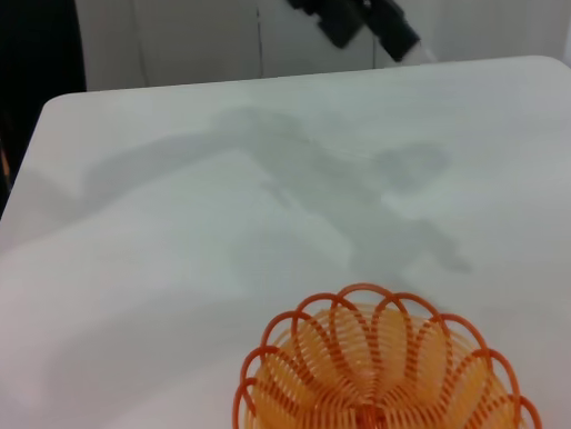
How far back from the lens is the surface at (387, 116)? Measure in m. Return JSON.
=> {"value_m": 0.695}
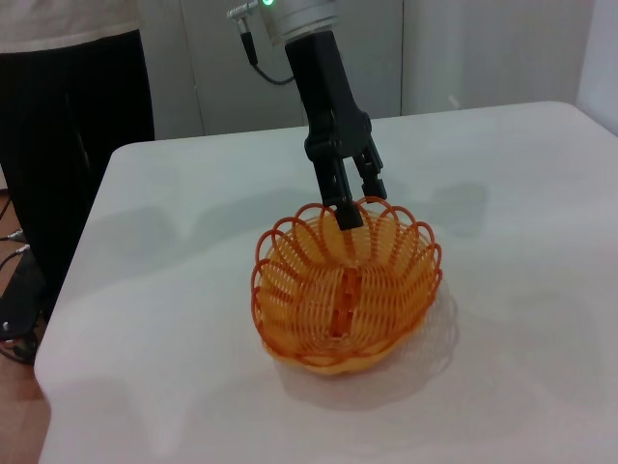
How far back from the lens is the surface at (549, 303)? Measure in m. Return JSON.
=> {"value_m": 0.461}
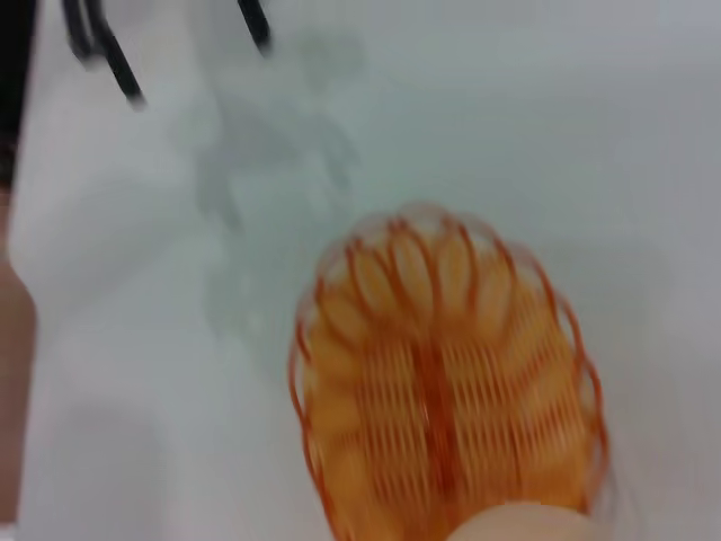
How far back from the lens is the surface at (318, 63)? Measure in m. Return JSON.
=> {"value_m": 0.513}
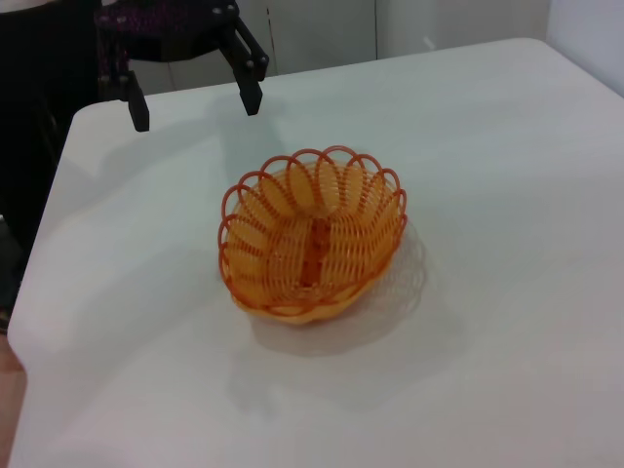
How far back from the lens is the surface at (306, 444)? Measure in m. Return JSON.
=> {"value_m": 0.341}
